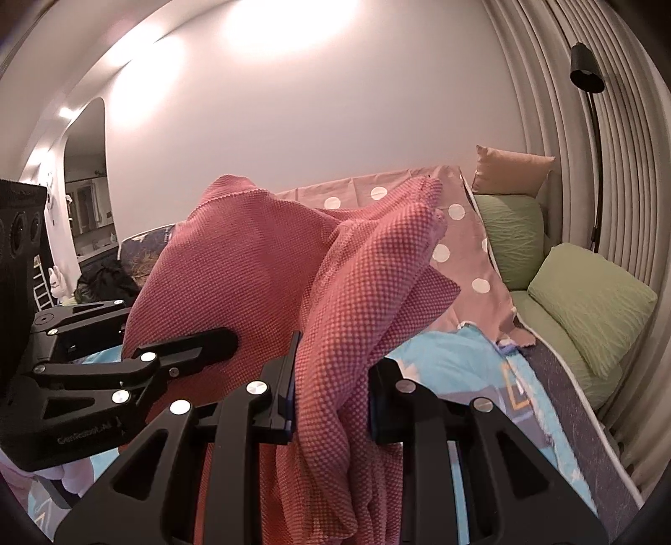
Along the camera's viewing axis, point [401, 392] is 2.9 in out.
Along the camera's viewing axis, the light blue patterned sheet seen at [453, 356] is 20.4 in out.
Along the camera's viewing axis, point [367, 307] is 3.0 in out.
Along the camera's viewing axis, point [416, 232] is 3.3 in out.
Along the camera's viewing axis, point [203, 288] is 4.9 in out.
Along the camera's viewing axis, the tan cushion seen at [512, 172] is 32.8 in out.
